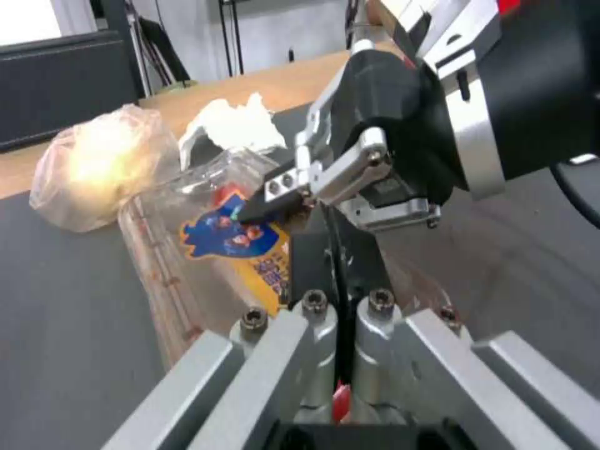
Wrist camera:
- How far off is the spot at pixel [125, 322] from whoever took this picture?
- 0.187 m, roughly.
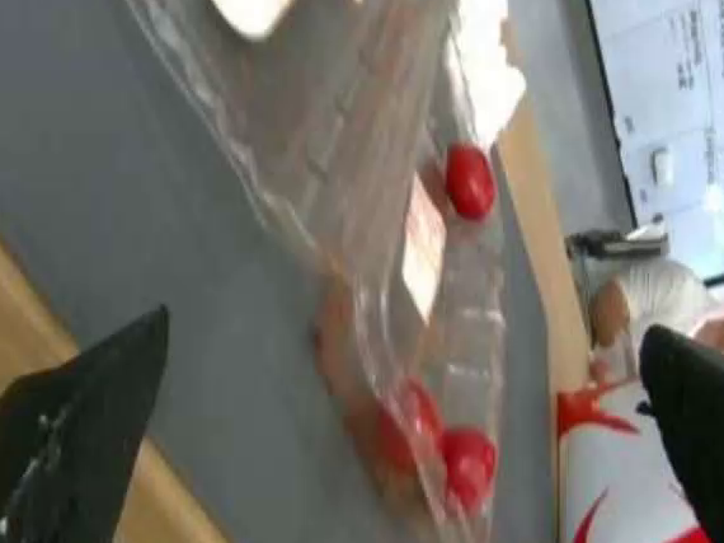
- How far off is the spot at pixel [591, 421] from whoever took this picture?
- 0.535 m, roughly.
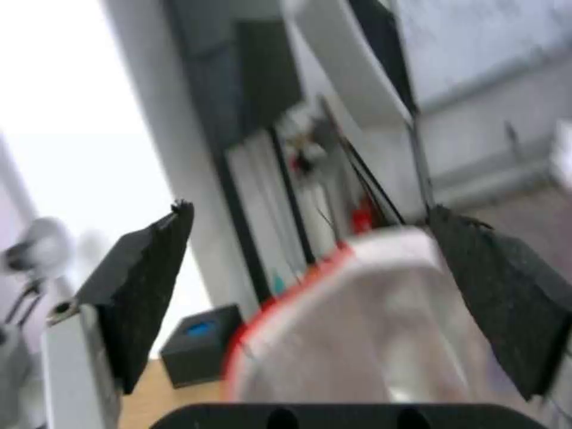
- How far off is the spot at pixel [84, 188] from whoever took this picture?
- 0.853 m, roughly.
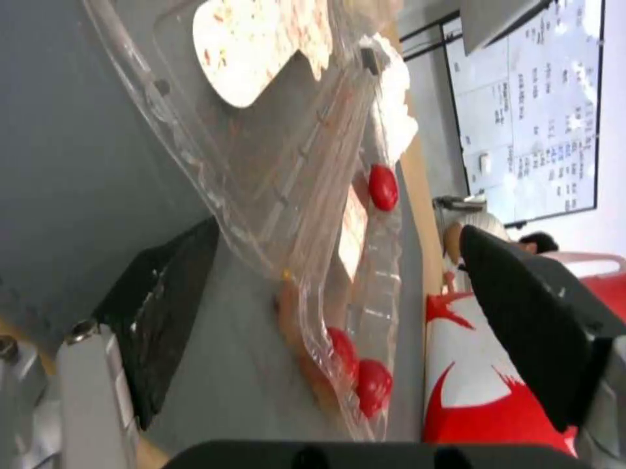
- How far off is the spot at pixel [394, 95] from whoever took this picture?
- 0.343 m, roughly.
